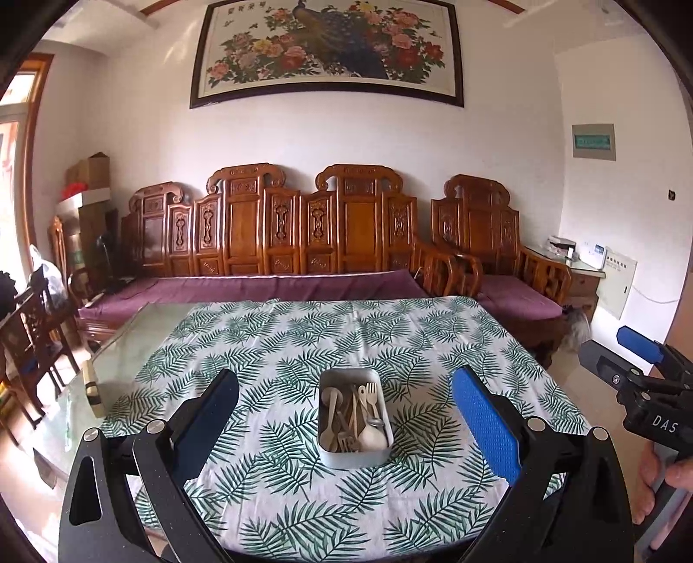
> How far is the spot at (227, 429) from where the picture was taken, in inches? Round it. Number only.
17
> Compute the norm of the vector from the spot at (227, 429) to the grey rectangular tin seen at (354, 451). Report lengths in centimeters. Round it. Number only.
25
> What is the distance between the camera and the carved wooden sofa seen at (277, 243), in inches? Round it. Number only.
60
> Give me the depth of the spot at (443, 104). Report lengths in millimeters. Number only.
1331
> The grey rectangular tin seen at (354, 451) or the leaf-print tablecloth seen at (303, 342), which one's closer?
grey rectangular tin
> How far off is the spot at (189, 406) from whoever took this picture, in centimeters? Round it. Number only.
8
